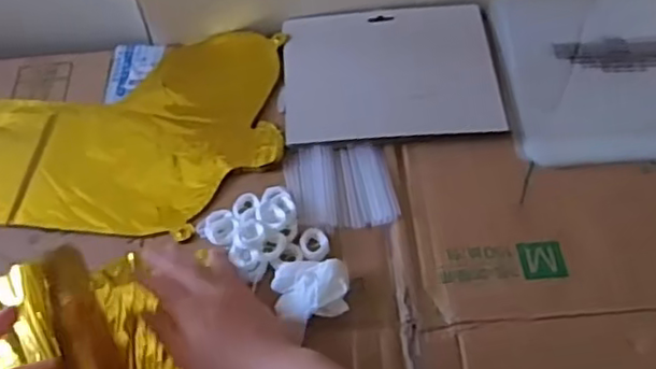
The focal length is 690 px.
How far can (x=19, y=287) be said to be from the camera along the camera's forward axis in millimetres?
513

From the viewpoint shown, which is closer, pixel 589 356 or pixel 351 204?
pixel 589 356

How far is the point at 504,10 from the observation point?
72.2 cm

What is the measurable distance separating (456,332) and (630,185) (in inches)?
8.28

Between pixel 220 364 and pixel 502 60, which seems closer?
pixel 220 364

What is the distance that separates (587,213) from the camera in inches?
23.03

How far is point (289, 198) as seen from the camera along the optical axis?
582 mm

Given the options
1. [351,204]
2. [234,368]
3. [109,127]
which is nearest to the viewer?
[234,368]

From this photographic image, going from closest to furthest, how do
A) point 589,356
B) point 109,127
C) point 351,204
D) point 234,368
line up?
point 234,368 → point 589,356 → point 351,204 → point 109,127

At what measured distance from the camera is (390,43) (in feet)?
2.259

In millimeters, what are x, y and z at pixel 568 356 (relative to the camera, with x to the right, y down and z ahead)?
(175, 126, 505)

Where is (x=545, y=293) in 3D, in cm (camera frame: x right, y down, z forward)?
(16.8, 8.5, 53.9)

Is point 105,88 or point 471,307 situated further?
point 105,88

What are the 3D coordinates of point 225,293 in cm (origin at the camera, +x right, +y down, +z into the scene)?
(-7.5, 7.9, 49.3)

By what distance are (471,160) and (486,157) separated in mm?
14

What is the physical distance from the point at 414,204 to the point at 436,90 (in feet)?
0.417

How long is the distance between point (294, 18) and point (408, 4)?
0.115 metres

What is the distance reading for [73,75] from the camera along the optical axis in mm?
697

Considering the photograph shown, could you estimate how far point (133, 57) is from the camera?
711mm

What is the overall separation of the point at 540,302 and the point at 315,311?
173 mm

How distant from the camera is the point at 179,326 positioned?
45.3 centimetres

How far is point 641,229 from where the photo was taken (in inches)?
22.54

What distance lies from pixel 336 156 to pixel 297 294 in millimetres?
145
